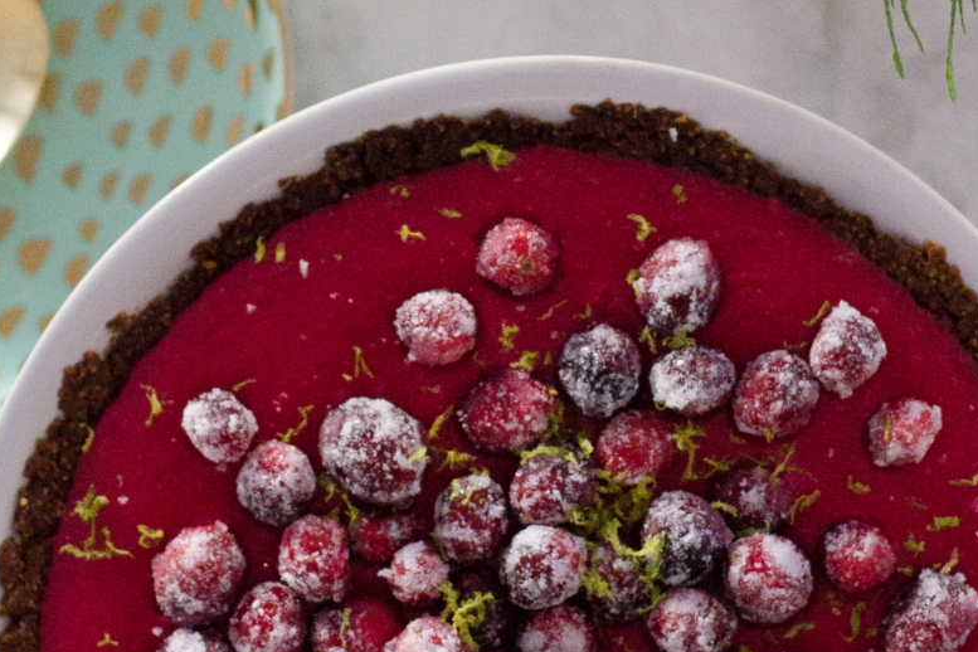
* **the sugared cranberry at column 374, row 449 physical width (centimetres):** 2.0
